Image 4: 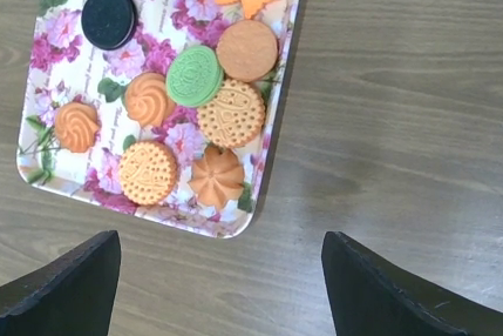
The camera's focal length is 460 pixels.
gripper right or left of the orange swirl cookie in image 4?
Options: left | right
right
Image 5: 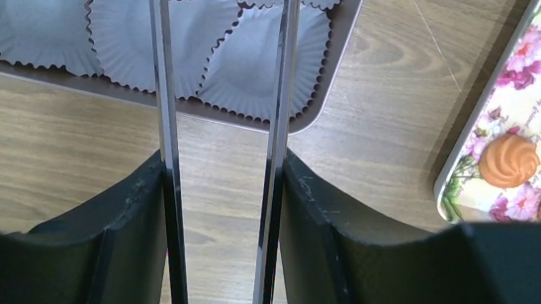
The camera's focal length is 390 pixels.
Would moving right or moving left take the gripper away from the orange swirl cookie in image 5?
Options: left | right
left
